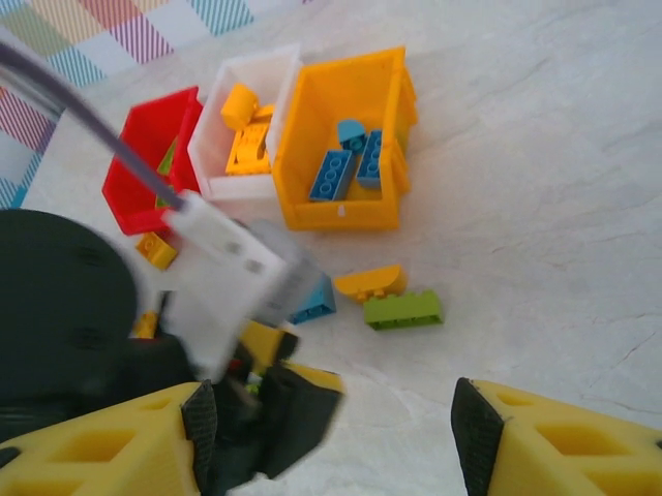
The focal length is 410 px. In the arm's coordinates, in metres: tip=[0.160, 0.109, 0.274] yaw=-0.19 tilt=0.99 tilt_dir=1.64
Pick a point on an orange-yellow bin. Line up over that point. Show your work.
Orange-yellow bin: at (310, 124)
Where the gripper would land: (461, 442)
Offset right in the picture ~ -0.105 m
Offset up in the picture ~ 0.321 m
Picture right, in the arm's axes = (cos(yaw), sin(yaw)) = (cos(-0.19), sin(-0.19)) = (0.982, -0.189)
Picture up, in the arm's axes = (-sin(yaw), cos(yaw)) = (0.189, 0.982)
Move = offset right * picture right + offset up * picture up = -0.105 * (0.982, -0.189) + 0.321 * (0.189, 0.982) = (-0.042, 0.335) m
Goal = tip + move = (0.160, 0.109) + (-0.042, 0.335) = (0.118, 0.444) m
Length of the move = sqrt((-0.042)**2 + 0.335**2) = 0.338 m
Lined up before moving (within 0.02 m)? 0.338 >= 0.02, so no
